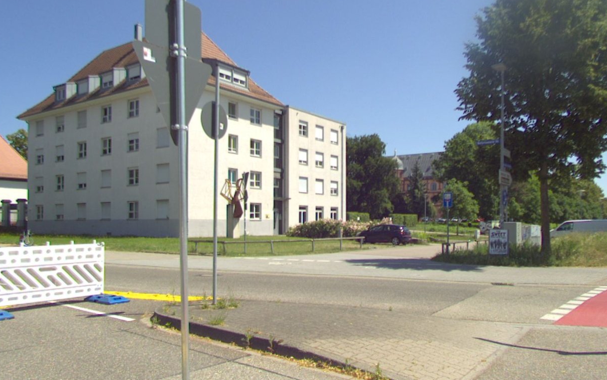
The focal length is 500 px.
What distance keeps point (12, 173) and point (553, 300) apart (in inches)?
2791

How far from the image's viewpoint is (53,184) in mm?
47348

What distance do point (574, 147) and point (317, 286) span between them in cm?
1311

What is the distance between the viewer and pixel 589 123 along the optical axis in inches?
731

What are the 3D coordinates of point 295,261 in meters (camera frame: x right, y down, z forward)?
(-0.31, 2.67, 19.04)

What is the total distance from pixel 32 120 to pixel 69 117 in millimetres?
6690

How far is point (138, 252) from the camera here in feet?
81.8

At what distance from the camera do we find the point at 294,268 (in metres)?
16.5

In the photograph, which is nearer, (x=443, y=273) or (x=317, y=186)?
(x=443, y=273)

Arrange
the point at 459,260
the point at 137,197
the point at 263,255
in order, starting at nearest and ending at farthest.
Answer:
the point at 459,260 → the point at 263,255 → the point at 137,197

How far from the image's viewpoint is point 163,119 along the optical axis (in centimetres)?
3845

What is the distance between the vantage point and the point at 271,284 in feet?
39.2

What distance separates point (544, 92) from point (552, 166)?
9.87 feet

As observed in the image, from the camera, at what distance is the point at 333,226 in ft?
131

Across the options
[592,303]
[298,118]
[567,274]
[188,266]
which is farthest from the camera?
[298,118]

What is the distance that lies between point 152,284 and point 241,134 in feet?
101

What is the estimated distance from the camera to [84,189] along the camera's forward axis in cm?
4461

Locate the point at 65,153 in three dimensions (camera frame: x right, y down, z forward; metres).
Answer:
(-22.14, -3.25, 46.42)

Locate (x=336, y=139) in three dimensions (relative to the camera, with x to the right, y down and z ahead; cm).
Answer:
(358, -524, 5455)

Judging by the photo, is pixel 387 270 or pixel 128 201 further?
pixel 128 201

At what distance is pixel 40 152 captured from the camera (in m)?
49.4

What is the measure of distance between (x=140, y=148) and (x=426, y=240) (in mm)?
23051

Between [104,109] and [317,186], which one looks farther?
[317,186]
